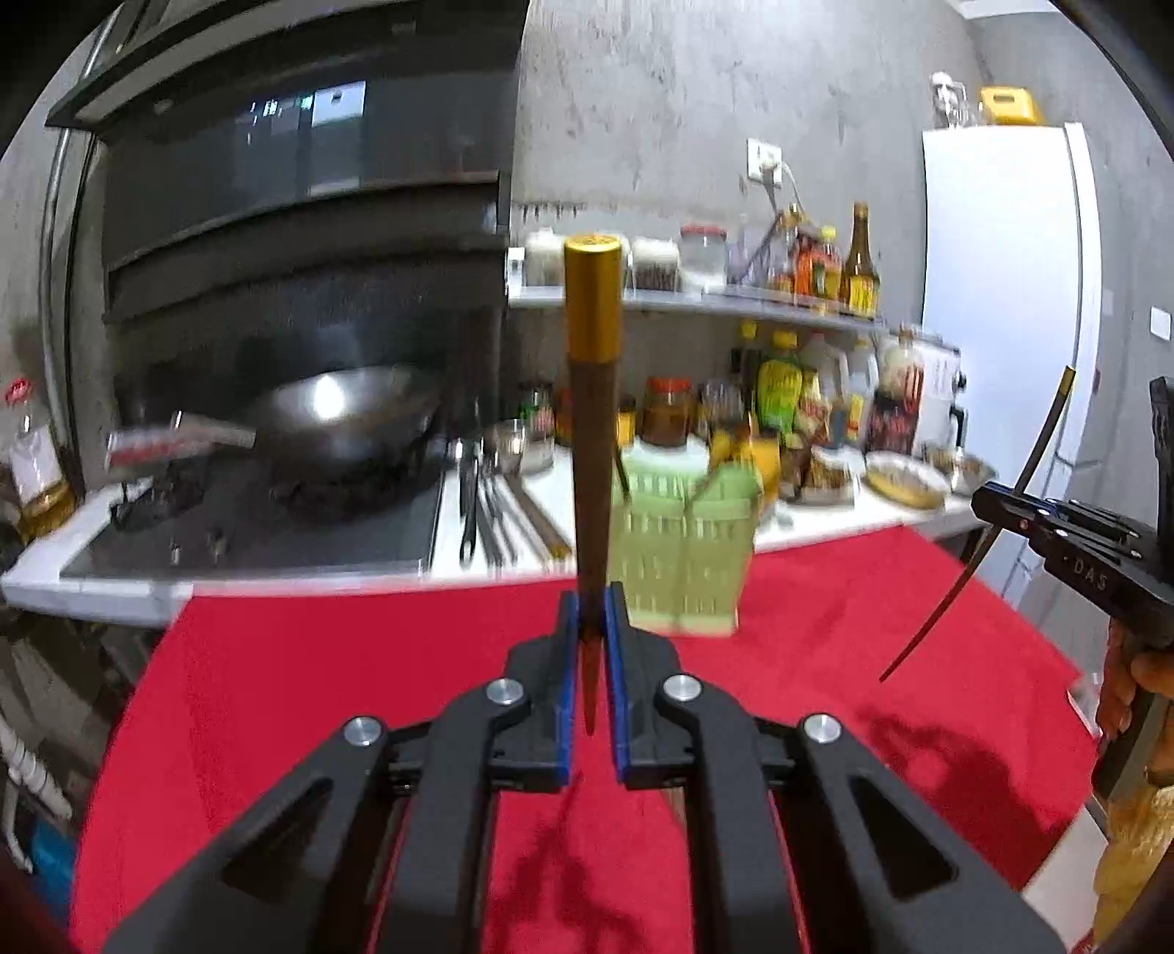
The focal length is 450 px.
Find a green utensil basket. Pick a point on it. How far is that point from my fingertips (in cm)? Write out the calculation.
Where the fingertips would meet: at (585, 612), depth: about 13.1 cm
Green utensil basket: at (679, 564), depth: about 37.8 cm
Ahead = object depth - fingertip depth = 37.8 - 13.1 = 24.7 cm
Right of the fingertips: about 7.9 cm
Down from the fingertips: about 2.5 cm
Straight-line distance = sqrt(ahead^2 + right^2 + down^2) = sqrt(24.7^2 + 7.9^2 + 2.5^2) = 26.1 cm
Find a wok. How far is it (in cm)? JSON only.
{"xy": [344, 435], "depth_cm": 46.9}
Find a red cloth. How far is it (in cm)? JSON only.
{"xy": [246, 684], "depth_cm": 29.0}
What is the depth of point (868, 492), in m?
0.703
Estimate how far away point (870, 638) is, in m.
0.374
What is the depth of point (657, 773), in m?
0.064
